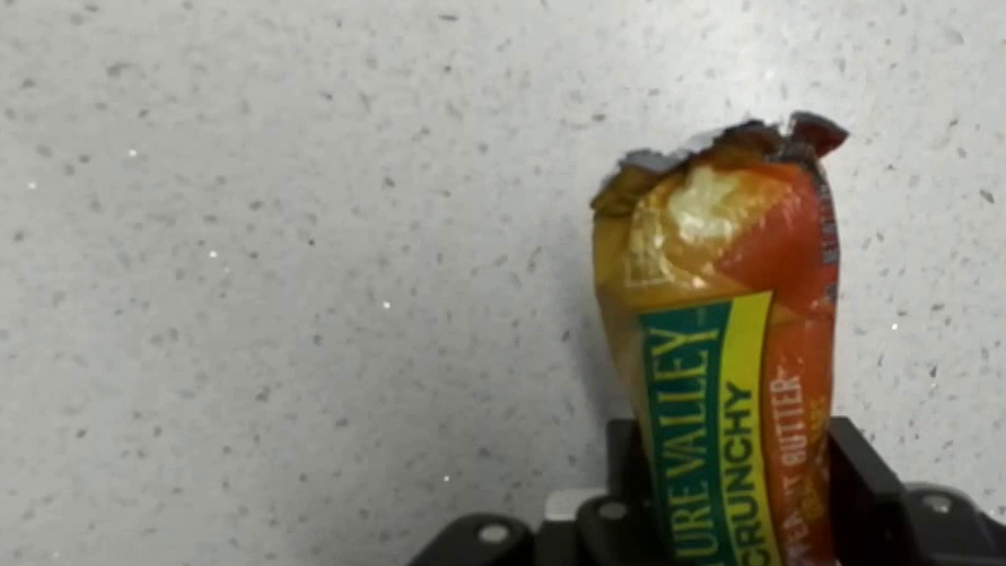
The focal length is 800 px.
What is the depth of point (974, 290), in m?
0.201
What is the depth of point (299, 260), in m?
0.192
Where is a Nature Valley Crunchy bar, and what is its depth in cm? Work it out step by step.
Pixel: (731, 404)
Edges: (618, 377), (832, 376)
Size in pixels = √((832 − 618)² + (377 − 376)²) = 214 px
Actual size ≈ 3.8 cm
Depth = focal length × actual size ÷ size in pixels = 800 × 3.8 ÷ 214 = 14.2 cm
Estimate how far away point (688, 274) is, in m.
0.129
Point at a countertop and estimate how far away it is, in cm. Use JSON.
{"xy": [261, 273], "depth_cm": 19.3}
